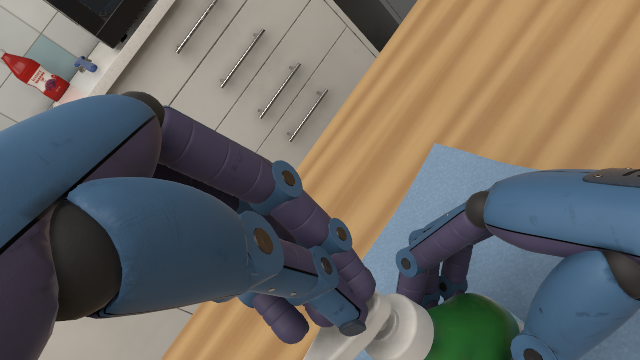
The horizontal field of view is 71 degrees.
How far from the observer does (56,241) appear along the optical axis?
7.7cm

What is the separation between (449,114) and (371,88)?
0.142 m

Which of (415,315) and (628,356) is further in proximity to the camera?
(628,356)

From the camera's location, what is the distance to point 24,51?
151.0 centimetres

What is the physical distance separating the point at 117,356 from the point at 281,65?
39.74 inches

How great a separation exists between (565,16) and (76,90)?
1298 mm

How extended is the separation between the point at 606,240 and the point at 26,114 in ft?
5.957

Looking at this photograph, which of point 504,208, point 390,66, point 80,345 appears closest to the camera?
point 504,208

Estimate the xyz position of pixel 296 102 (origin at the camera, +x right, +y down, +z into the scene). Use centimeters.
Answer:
(-7.3, -24.1, 140.6)

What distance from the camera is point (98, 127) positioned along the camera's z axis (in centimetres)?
10.0

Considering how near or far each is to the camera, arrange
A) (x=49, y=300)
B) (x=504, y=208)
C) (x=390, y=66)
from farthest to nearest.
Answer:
1. (x=390, y=66)
2. (x=504, y=208)
3. (x=49, y=300)

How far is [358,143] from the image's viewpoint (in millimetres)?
519

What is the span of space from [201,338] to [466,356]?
396 mm

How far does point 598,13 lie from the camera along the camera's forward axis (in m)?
0.383

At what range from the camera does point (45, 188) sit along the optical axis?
0.260 feet

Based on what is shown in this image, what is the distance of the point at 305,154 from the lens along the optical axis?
1.478 metres

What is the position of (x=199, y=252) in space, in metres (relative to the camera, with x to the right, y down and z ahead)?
(-0.026, 0.016, 0.097)

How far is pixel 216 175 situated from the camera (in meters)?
0.147

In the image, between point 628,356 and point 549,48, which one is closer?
point 628,356

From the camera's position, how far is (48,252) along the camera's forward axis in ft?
0.242

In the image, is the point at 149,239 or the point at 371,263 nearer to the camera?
the point at 149,239

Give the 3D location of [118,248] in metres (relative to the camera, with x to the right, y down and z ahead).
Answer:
(-0.037, 0.012, 0.082)

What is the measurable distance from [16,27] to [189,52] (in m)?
0.718
